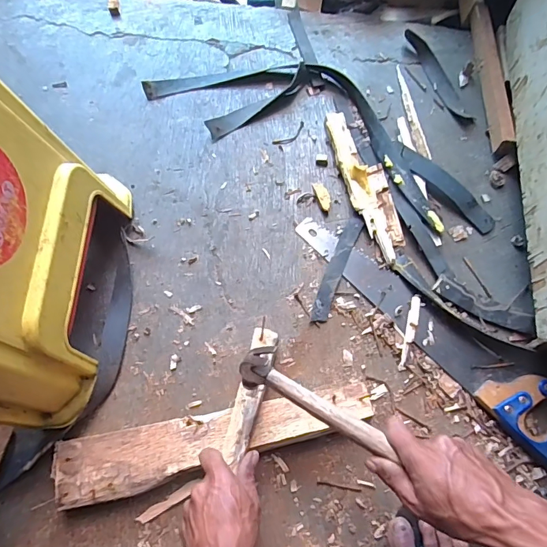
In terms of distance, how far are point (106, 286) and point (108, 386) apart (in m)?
0.15

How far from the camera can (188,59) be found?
0.76 meters

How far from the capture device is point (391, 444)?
40.8cm

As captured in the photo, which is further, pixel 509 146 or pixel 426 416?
pixel 509 146

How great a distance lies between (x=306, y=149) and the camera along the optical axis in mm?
707

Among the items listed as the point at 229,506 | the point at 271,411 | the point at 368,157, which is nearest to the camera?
the point at 229,506

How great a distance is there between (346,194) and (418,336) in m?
0.25

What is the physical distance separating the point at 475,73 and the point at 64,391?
0.83m

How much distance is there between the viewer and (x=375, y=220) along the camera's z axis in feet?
2.10

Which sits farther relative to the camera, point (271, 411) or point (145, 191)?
point (145, 191)

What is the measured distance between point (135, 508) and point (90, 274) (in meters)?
0.32

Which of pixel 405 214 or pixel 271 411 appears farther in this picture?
pixel 405 214

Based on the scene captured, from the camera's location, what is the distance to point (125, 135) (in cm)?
71.9

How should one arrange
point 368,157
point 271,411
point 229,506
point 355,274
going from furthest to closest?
point 368,157 > point 355,274 > point 271,411 > point 229,506

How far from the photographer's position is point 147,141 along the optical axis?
0.72 metres

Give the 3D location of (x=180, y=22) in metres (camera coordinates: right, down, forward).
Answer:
(-0.167, -0.459, 0.786)

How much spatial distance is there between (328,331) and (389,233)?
0.18m

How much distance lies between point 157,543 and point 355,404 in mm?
302

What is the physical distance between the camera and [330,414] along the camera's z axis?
1.394 ft

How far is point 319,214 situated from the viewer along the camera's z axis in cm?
66.9

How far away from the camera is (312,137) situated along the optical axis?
714mm

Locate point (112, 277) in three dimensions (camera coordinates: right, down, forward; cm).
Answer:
(-23.6, 0.7, 63.3)

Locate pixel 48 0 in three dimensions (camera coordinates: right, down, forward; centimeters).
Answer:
(-41.0, -50.1, 80.2)
